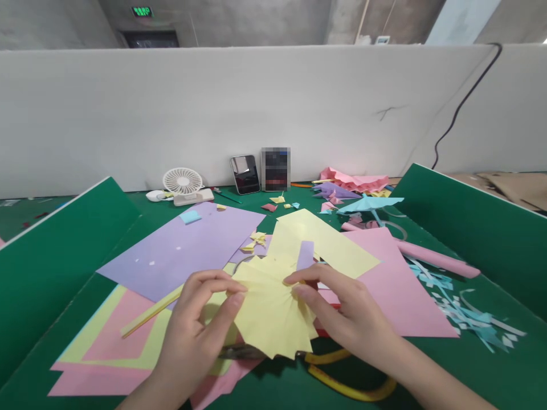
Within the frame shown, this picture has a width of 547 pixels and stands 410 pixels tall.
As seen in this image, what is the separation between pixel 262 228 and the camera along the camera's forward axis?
409mm

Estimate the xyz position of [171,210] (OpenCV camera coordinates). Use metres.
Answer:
(-0.281, 0.021, 0.473)

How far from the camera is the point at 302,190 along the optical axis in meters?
0.565

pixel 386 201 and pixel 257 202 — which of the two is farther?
pixel 257 202

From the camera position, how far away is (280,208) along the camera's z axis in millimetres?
485

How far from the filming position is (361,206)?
1.308 ft

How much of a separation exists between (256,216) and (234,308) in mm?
299

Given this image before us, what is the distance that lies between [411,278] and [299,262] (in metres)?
0.181

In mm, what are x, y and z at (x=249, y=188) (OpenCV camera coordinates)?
(-88, -82, 651)

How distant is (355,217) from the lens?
0.459 metres

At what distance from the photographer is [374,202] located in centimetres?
39.1

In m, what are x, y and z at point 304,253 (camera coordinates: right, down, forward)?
(0.058, 0.123, 0.348)

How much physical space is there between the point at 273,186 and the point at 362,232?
318 mm

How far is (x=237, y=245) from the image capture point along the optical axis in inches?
14.45

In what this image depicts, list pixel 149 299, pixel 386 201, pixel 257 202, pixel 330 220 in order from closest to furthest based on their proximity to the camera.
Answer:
pixel 149 299 → pixel 386 201 → pixel 330 220 → pixel 257 202

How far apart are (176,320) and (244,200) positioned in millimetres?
398

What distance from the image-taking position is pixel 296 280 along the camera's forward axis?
0.181 meters

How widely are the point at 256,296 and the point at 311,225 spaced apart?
255 millimetres

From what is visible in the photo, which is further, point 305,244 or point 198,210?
point 198,210

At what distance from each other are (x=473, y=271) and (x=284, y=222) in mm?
323

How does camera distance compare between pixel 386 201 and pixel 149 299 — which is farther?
pixel 386 201

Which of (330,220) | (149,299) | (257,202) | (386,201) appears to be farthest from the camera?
(257,202)

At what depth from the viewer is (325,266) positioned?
0.182 metres
